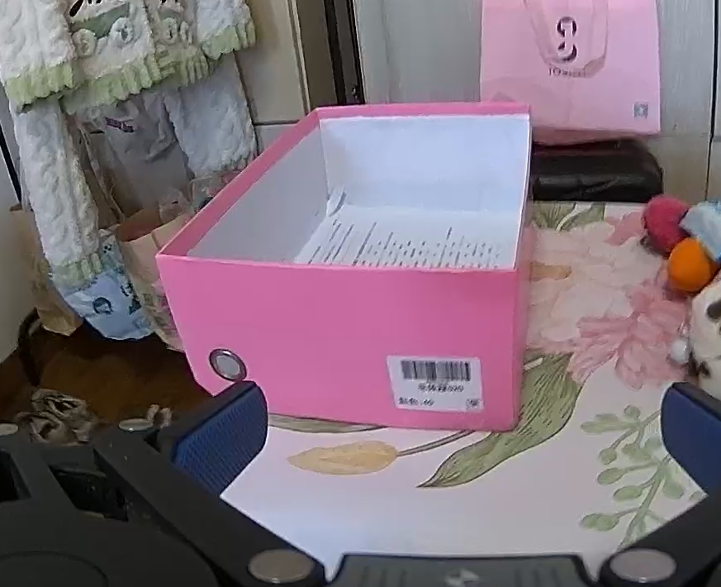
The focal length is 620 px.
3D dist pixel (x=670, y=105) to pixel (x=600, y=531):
104 centimeters
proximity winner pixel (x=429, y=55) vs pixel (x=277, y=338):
pixel (x=277, y=338)
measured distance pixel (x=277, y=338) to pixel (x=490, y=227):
27 centimeters
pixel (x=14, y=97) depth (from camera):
83 centimeters
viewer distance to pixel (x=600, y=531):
27 centimeters
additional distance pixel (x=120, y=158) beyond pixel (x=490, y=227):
97 centimeters
